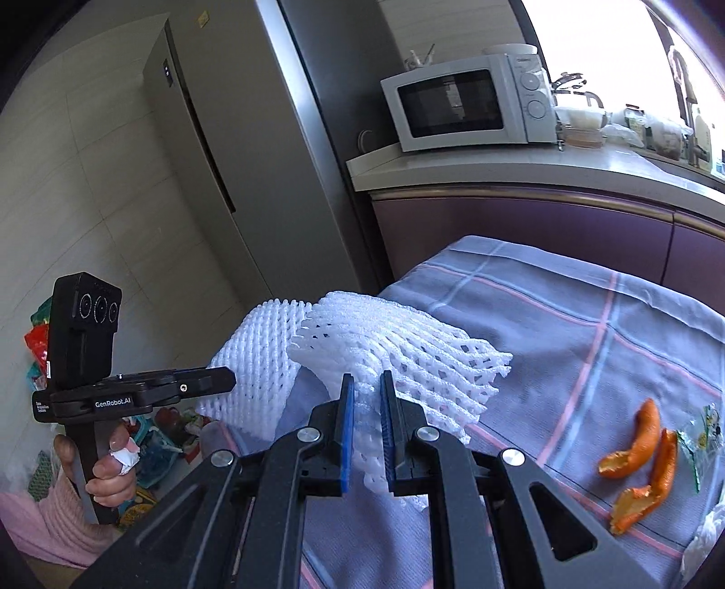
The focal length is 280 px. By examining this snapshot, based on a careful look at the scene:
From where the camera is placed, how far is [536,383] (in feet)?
0.599

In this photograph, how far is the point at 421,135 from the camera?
0.659m

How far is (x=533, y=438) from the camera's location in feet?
0.498

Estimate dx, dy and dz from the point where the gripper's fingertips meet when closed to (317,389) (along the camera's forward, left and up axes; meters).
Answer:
(0.116, 0.044, -0.033)

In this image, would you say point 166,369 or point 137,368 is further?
point 166,369

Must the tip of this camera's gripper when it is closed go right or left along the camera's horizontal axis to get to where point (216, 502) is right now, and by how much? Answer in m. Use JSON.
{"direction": "left", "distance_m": 0.036}

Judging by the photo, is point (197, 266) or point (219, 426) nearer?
point (219, 426)

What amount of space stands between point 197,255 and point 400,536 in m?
1.460

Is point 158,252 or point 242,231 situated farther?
point 158,252

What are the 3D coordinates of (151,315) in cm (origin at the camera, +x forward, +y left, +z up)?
(107.7, 104.6, -0.5)

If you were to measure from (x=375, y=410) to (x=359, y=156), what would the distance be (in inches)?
28.55

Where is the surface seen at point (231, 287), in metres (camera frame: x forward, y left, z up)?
(1.401, 0.727, 0.143)

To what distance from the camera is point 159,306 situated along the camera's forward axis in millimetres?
1108

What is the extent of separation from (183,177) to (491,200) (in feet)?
4.118

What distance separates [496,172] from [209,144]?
88.8 centimetres

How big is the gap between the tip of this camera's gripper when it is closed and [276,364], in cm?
9.0

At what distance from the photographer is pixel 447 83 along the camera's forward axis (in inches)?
19.85

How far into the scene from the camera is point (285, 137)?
54.9 centimetres

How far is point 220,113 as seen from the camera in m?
0.593

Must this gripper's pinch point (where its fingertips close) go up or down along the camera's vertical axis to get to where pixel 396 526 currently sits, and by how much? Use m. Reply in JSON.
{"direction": "down", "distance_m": 0.095}

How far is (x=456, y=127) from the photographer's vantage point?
583 millimetres

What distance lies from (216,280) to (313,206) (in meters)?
0.940

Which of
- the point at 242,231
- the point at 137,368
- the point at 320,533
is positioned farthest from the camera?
the point at 137,368

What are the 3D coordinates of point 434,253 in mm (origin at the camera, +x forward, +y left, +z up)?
(662, -173, 149)

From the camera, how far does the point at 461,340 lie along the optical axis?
14.4 cm

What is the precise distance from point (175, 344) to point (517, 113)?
165.8 centimetres

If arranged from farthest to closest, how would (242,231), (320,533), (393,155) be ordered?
(242,231), (393,155), (320,533)
